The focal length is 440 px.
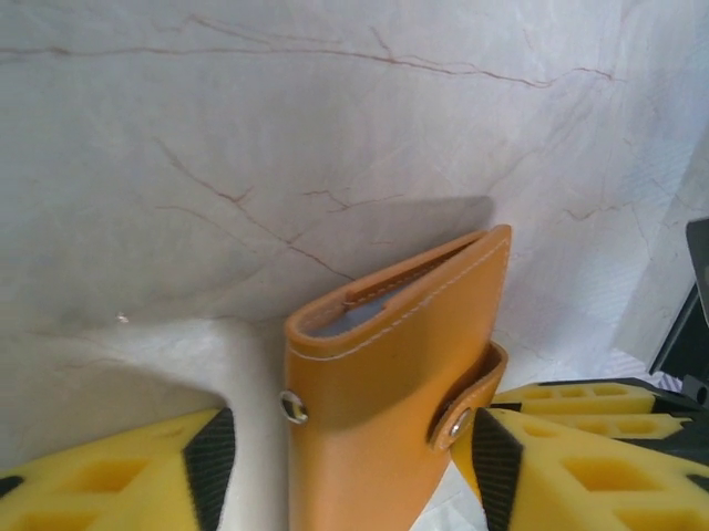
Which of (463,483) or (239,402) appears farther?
(463,483)

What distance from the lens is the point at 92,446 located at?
71 mm

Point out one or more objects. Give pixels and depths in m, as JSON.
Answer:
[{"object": "card holder", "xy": [388, 398], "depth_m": 0.093}]

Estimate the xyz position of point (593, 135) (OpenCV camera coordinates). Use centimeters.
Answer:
(8.3, -4.5, 14.6)

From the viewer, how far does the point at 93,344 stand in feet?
0.223

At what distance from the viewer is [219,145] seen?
0.068 metres

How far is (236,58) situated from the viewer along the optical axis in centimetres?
6.4

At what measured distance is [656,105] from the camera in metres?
0.171

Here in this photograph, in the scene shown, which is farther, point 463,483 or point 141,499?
point 463,483

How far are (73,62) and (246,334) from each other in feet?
0.175

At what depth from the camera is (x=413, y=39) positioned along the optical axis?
0.083m

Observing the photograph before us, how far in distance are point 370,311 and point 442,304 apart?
17 millimetres

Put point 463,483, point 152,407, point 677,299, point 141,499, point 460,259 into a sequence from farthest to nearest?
1. point 677,299
2. point 463,483
3. point 460,259
4. point 152,407
5. point 141,499

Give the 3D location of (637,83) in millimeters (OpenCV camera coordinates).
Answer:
(102, -65, 152)

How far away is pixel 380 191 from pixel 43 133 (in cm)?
6.1

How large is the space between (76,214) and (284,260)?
0.036 metres

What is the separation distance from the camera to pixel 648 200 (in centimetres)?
21.3

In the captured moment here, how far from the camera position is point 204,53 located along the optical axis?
6.1cm
